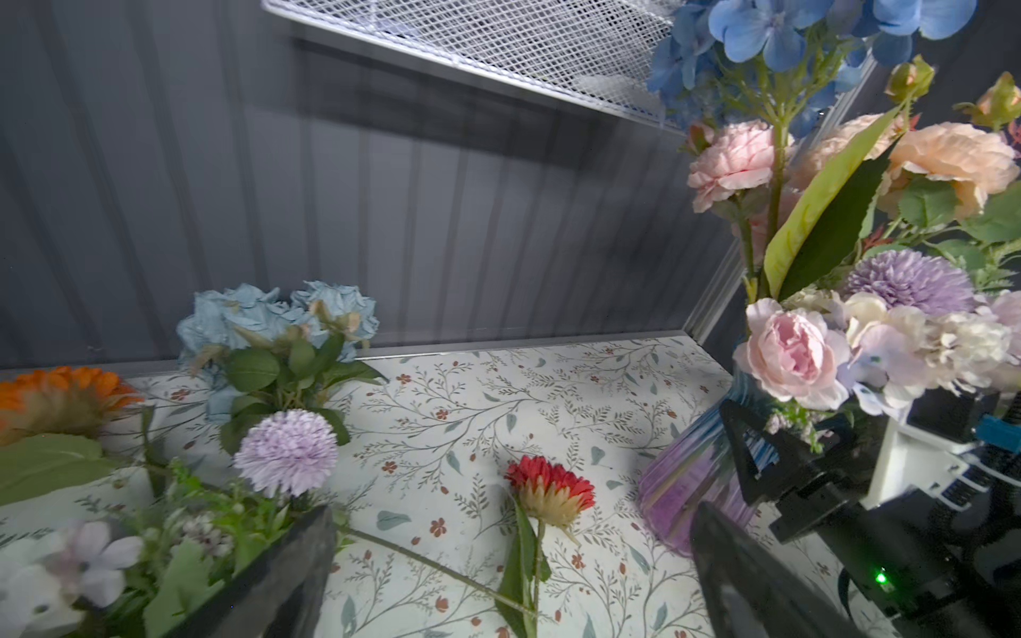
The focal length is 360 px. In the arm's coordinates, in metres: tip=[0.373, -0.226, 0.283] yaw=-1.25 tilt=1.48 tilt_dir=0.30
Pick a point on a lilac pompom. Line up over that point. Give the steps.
Lilac pompom: pixel (916, 280)
Where the gripper would land: below the image
Offset right in the image ≈ 0.258 m
Offset up in the image ≈ 0.149 m
Image right, in the arm's axes = (cos(yaw), sin(yaw)) = (cos(-1.25), sin(-1.25)) = (0.315, -0.949)
Image up, in the arm's axes = (-sin(yaw), cos(yaw)) = (0.949, 0.315)
Move = offset right × image right + offset up × image up = 0.258 × (0.315, -0.949) + 0.149 × (0.949, 0.315) = (0.223, -0.198) m
Goal = tip + move = (0.373, -0.226) + (0.223, -0.198) = (0.596, -0.424) m
Length of the move = √(0.223² + (-0.198)²) = 0.298 m
Lined up before moving (within 0.02 m)? 0.298 ≥ 0.02, so no
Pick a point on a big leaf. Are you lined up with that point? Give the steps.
Big leaf: pixel (781, 251)
Where the gripper would land: below the image
Offset right in the image ≈ 0.191 m
Offset up in the image ≈ 0.182 m
Image right, in the arm's axes = (cos(yaw), sin(yaw)) = (cos(-1.25), sin(-1.25)) = (0.315, -0.949)
Image up, in the arm's axes = (-sin(yaw), cos(yaw)) = (0.949, 0.315)
Move = offset right × image right + offset up × image up = 0.191 × (0.315, -0.949) + 0.182 × (0.949, 0.315) = (0.233, -0.124) m
Goal = tip + move = (0.373, -0.226) + (0.233, -0.124) = (0.606, -0.350) m
Length of the move = √(0.233² + (-0.124)²) = 0.264 m
Lined up (within 0.02 m)? 0.264 ≥ 0.02, so no
